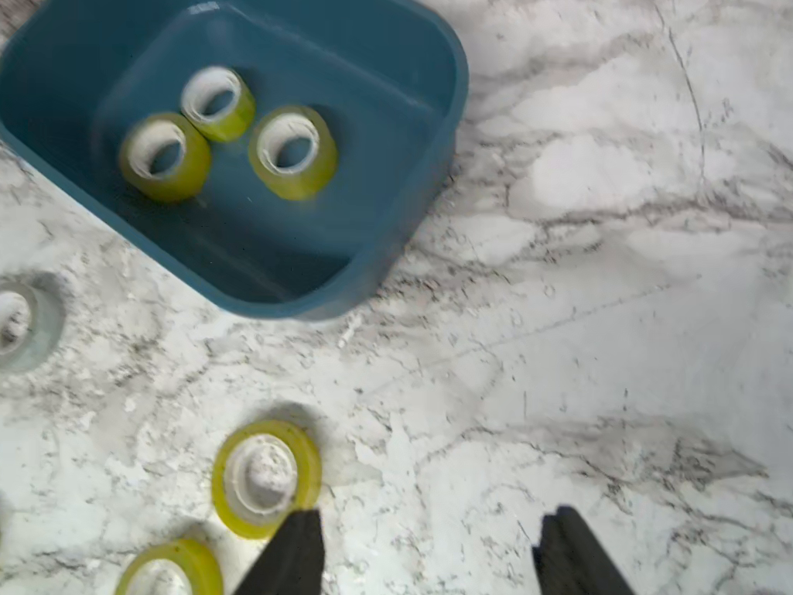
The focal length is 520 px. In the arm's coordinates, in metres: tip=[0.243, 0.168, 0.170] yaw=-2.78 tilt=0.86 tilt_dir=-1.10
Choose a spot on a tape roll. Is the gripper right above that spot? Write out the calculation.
Tape roll: at (266, 477)
Where the gripper would land: (477, 505)
Offset right in the picture ≈ -0.105 m
Offset up in the picture ≈ 0.010 m
Picture right, in the arm's axes = (cos(yaw), sin(yaw)) = (cos(-2.78), sin(-2.78)) = (-0.935, -0.354)
Picture up, in the arm's axes = (-sin(yaw), cos(yaw)) = (0.354, -0.935)
Move = offset right × picture right + offset up × picture up = -0.105 × (-0.935, -0.354) + 0.010 × (0.354, -0.935) = (0.102, 0.028) m
Goal = tip + move = (0.243, 0.168) + (0.102, 0.028) = (0.345, 0.196) m
Length of the move = √(0.102² + 0.028²) = 0.106 m
Lined up (within 0.02 m)? 0.106 ≥ 0.02, so no
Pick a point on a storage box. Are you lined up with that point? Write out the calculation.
Storage box: at (51, 62)
Where the gripper would land: (477, 505)
Offset right in the picture ≈ -0.245 m
Offset up in the picture ≈ 0.222 m
Picture right, in the arm's axes = (cos(yaw), sin(yaw)) = (cos(-2.78), sin(-2.78)) = (-0.935, -0.354)
Picture up, in the arm's axes = (-sin(yaw), cos(yaw)) = (0.354, -0.935)
Move = offset right × picture right + offset up × picture up = -0.245 × (-0.935, -0.354) + 0.222 × (0.354, -0.935) = (0.308, -0.121) m
Goal = tip + move = (0.243, 0.168) + (0.308, -0.121) = (0.551, 0.047) m
Length of the move = √(0.308² + (-0.121)²) = 0.331 m
Lined up (within 0.02 m)? 0.331 ≥ 0.02, so no
